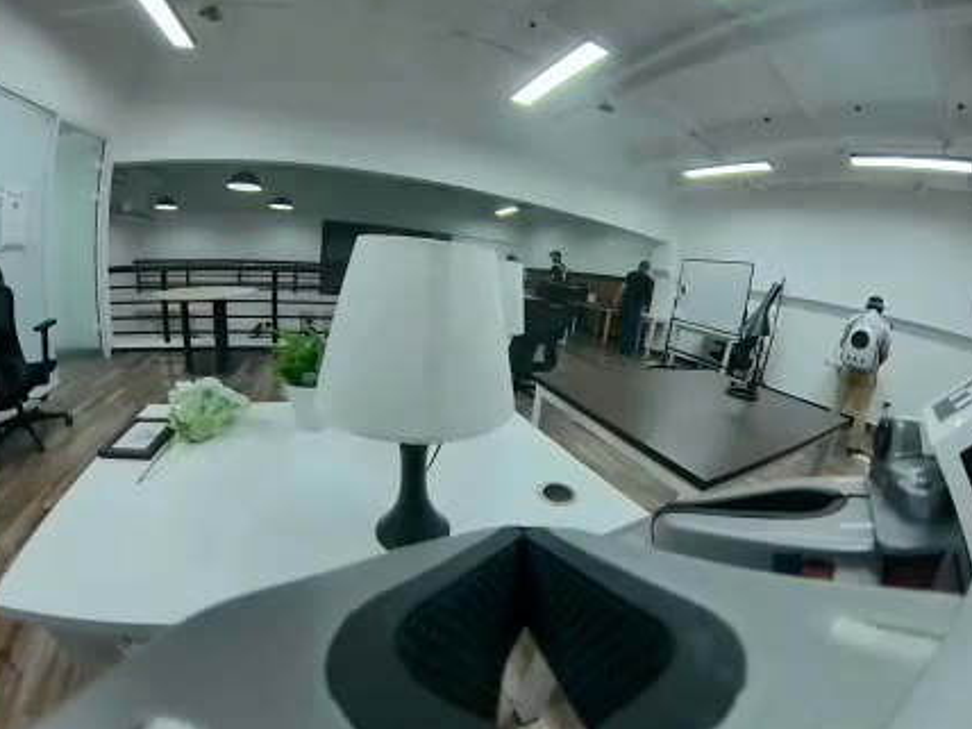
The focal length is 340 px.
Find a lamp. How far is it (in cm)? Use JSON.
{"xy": [414, 364], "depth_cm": 27.1}
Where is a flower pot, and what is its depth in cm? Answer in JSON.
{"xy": [303, 396], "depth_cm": 59.1}
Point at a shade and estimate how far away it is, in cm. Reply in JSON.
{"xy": [509, 271], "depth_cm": 78.3}
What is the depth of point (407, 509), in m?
0.392
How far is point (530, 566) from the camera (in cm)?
9.8
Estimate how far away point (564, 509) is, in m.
0.502
